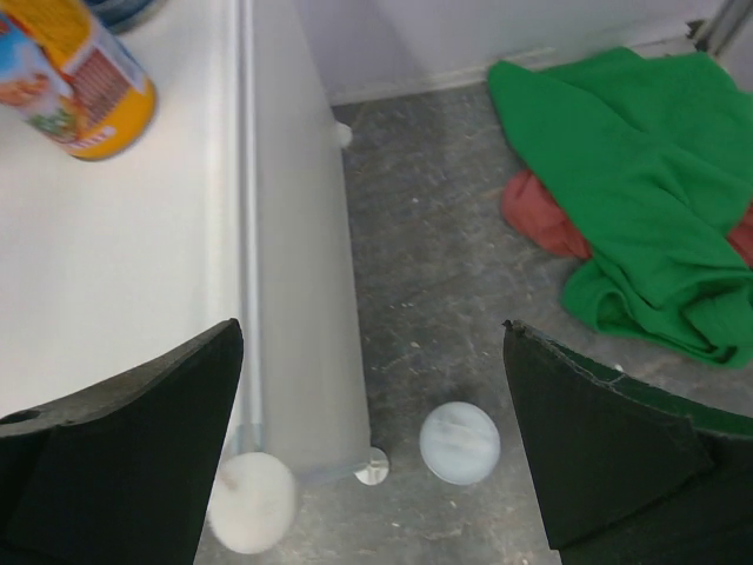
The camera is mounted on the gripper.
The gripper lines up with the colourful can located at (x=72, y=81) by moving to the left.
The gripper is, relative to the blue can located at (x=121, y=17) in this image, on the right.
